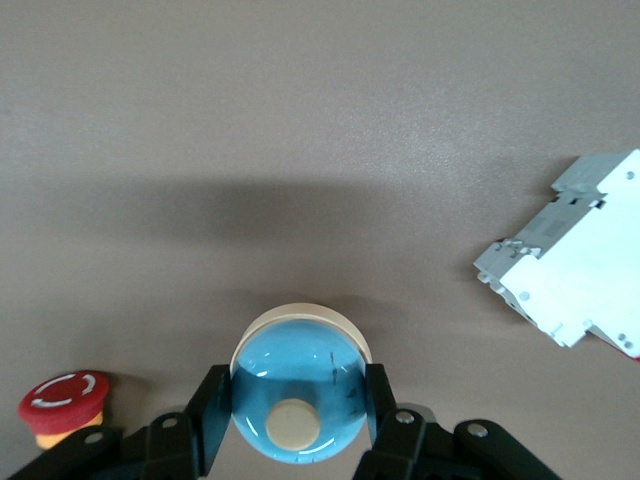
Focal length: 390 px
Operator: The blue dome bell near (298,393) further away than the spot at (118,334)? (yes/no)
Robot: no
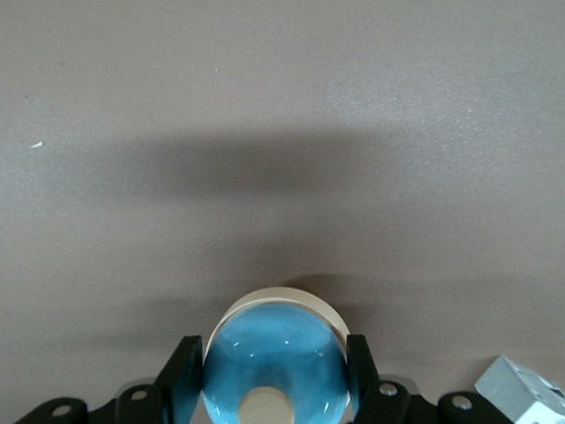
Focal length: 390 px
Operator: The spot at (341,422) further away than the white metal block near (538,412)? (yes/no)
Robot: yes
